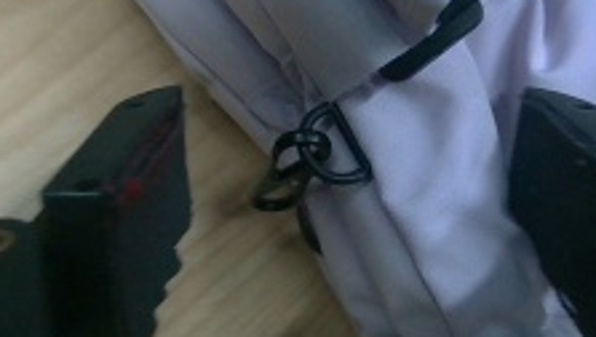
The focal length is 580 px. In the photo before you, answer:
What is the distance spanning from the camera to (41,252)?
6.6 cm

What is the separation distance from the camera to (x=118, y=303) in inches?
2.71

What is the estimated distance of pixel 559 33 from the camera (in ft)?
0.328

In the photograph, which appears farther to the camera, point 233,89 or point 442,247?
point 233,89

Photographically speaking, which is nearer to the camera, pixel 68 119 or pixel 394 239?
pixel 394 239

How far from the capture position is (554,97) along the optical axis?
0.087m

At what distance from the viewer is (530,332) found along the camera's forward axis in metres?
0.087

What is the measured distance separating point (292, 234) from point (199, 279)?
2.1 centimetres

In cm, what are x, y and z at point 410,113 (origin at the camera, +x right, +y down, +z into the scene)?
(1.6, -0.8, 8.5)

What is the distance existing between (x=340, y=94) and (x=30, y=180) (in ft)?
0.227

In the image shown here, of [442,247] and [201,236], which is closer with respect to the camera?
[442,247]

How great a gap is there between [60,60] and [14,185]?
0.102 feet

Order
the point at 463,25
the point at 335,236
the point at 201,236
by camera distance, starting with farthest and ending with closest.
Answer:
1. the point at 201,236
2. the point at 335,236
3. the point at 463,25

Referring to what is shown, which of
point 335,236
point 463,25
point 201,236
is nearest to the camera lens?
point 463,25

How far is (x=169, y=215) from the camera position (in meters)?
0.084

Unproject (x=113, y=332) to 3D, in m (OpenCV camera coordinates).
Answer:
(-0.022, 0.019, 0.070)

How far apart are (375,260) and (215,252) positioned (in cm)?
4.0

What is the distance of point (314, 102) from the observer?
90 mm

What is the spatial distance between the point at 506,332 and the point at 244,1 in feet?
0.209

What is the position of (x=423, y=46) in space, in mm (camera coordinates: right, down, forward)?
(17, -17, 78)

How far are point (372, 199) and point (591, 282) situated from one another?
3.1 centimetres

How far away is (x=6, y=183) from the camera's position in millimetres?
115

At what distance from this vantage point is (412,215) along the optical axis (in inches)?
3.35
